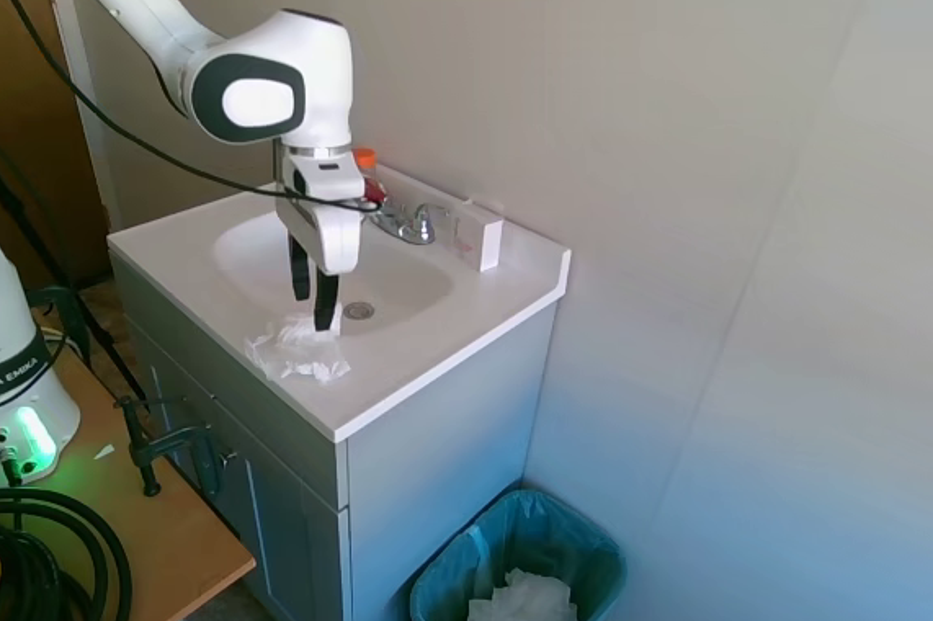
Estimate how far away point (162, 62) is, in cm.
67.7
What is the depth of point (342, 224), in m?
0.676
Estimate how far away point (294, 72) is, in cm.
63.0
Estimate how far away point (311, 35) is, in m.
0.636
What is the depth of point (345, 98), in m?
0.681
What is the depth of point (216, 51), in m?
0.611
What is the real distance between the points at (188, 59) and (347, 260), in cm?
25.5
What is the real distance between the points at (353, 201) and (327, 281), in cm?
10.6
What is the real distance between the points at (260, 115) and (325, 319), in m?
0.256
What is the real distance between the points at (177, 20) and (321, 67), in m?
0.162
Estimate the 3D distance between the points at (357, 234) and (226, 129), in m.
0.167
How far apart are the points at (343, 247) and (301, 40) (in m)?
0.211
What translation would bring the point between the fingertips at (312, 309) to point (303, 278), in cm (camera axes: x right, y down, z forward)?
-1.6, -4.0, 2.1
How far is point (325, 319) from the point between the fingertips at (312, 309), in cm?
5.0
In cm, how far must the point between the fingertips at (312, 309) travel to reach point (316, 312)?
5.3
